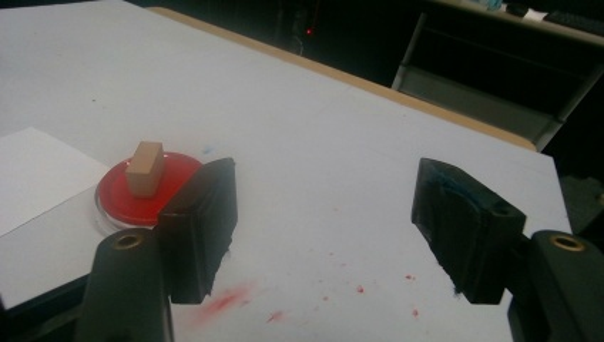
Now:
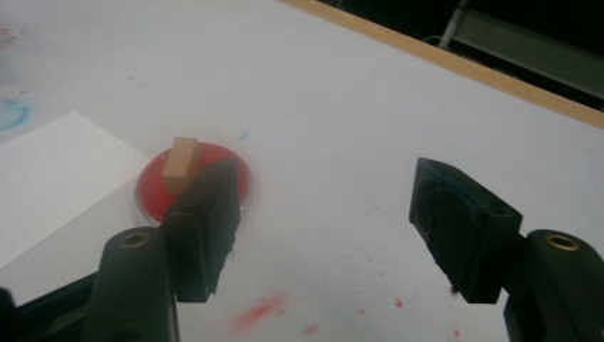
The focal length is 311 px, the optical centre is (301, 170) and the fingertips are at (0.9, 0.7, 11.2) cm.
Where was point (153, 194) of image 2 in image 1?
[115, 197]
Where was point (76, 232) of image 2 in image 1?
[27, 237]
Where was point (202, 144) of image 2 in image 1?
[167, 153]
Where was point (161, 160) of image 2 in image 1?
[125, 165]
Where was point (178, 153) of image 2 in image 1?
[143, 155]
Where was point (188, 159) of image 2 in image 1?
[152, 161]
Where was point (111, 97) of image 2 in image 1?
[73, 116]
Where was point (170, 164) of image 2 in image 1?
[134, 166]
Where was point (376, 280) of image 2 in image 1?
[338, 270]
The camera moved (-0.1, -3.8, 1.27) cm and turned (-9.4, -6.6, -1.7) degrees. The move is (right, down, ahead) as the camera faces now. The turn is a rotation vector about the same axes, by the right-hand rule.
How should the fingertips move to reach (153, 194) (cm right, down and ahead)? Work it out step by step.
In image 1: (115, 197)
Lens distortion: small
Without the rotation = (115, 197) rotated by (9.4, 6.6, 1.7) degrees = (161, 141)
Disparity in y = 141 - 194 = -53 px
Pixels from centre = 141 - 170 = -29 px
Depth = (focal length × move down - pixels from centre × move ahead) / disparity = (311 × (-3.8) - (-29) × 1.27) / (-53) = (-1181.8 - (-36.83)) / (-53) = -1144.97 / (-53) = 21.6 cm
Right of the camera = (x - centre x) × depth / focal length = (153 - 301) × 21.6 / 311 = -10.3 cm
Down from the camera = (y - centre y) × depth / focal length = (194 - 170) × 21.6 / 311 = 1.7 cm
From the fingertips = (right, down, depth) - fingertips = (-10.3, 1.7, 21.6) - (0.9, 0.7, 11.2) = (-11.2, 1.0, 10.4) cm
Is that point where the fingertips would close? no
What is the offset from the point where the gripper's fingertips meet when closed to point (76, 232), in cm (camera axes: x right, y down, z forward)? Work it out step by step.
In image 1: (27, 237)
Lens distortion: small
Without the rotation = (27, 237) rotated by (9.4, 6.6, 1.7) degrees = (88, 175)
Disparity in y = 175 - 232 = -57 px
Pixels from centre = 175 - 170 = 5 px
Depth = (focal length × move down - pixels from centre × move ahead) / disparity = (311 × (-3.8) - 5 × 1.27) / (-57) = (-1181.8 - 6.35) / (-57) = -1188.15 / (-57) = 20.8 cm
Right of the camera ≈ -15.2 cm
Down from the camera ≈ 4.2 cm
From the fingertips = (right, down, depth) - fingertips = (-15.2, 4.2, 20.8) - (0.9, 0.7, 11.2) = (-16.1, 3.5, 9.6) cm
Is that point where the fingertips would close? no
